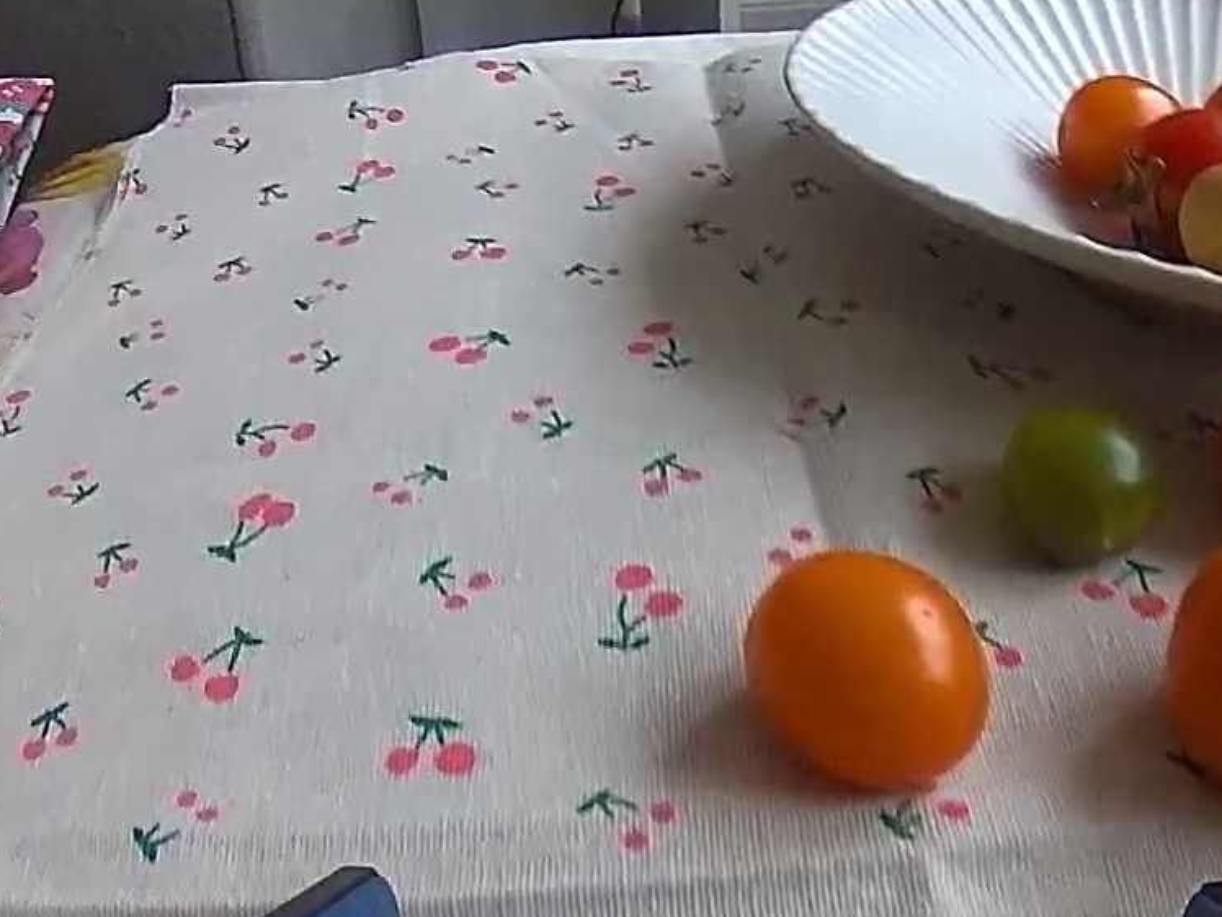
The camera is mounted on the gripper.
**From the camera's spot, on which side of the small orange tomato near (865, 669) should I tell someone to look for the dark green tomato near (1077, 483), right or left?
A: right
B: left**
A

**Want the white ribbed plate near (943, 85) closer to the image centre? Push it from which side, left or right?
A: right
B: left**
A

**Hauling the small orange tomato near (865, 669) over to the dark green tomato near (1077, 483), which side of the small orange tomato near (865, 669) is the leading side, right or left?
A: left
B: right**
B

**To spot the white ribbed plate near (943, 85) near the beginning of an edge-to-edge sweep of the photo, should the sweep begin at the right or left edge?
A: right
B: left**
A

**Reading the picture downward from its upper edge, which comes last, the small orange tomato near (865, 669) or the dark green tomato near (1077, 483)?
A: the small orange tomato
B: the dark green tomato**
A

